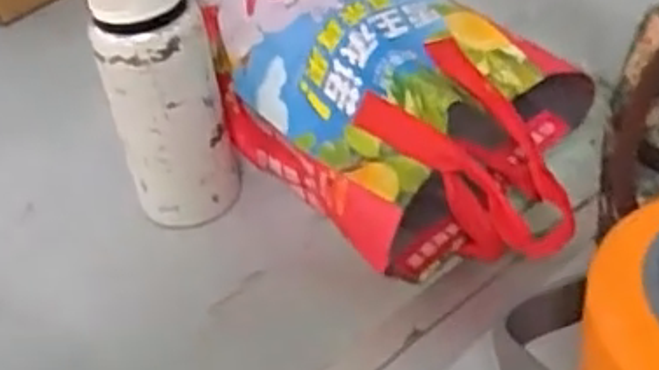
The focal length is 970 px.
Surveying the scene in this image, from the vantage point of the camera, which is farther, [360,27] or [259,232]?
[259,232]

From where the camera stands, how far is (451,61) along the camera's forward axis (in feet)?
2.087

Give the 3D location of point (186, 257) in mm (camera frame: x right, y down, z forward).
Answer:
(-105, 53, 718)

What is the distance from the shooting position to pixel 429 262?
0.659m

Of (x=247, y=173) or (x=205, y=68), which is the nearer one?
(x=205, y=68)

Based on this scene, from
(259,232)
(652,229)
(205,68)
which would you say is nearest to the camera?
(652,229)

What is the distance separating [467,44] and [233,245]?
0.740ft

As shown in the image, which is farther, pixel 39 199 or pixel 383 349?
pixel 39 199

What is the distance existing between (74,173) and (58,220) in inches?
3.17

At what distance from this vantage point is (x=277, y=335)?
652mm

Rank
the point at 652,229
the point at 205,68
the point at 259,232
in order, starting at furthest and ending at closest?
the point at 259,232
the point at 205,68
the point at 652,229

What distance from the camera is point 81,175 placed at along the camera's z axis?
82.5 cm

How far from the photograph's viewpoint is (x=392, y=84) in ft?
1.989

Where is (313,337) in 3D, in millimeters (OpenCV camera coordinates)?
(-10, 101, 643)

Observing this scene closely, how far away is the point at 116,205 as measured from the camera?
771 millimetres

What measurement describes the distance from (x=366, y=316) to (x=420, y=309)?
0.037m

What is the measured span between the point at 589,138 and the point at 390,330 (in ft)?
0.736

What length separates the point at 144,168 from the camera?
698 mm

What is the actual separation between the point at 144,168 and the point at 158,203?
3.6 cm

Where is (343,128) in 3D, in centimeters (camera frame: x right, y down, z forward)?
(0.9, -3.7, 62.9)

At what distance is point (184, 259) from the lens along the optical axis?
716 millimetres

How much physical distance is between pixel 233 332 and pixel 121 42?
20.7cm

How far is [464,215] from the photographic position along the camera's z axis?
0.648 meters
